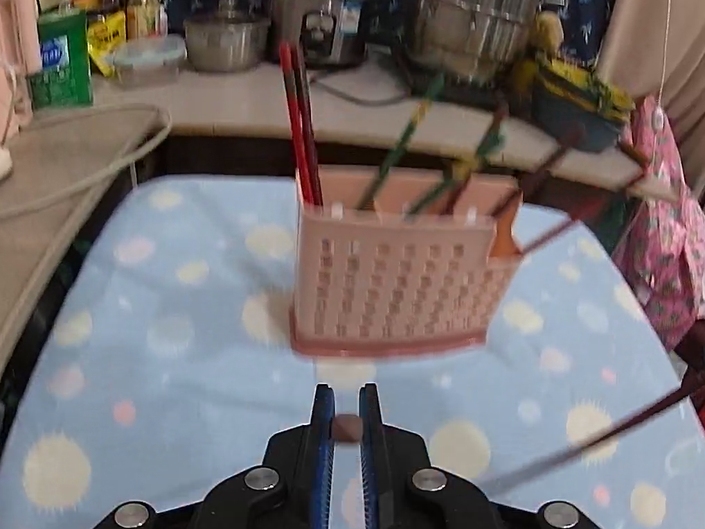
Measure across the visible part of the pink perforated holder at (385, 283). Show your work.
Real size ~ 15.8 cm
Edges: (403, 355), (411, 170)
Apparent size = sqrt((411 - 403)**2 + (355 - 170)**2) = 185 px
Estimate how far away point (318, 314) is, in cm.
33.1
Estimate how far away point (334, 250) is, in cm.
28.7
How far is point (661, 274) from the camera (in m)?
0.860
